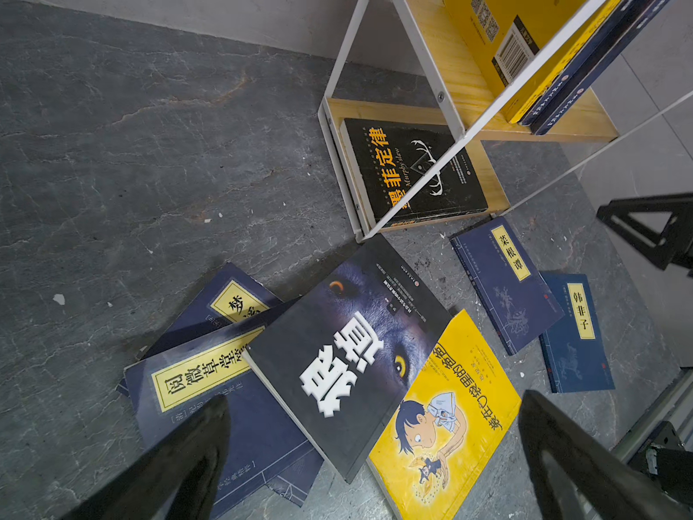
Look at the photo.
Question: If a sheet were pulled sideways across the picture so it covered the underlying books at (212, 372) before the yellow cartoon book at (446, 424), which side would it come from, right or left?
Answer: left

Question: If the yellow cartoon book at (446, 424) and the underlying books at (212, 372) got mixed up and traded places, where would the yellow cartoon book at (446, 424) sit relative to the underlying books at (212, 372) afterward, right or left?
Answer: left

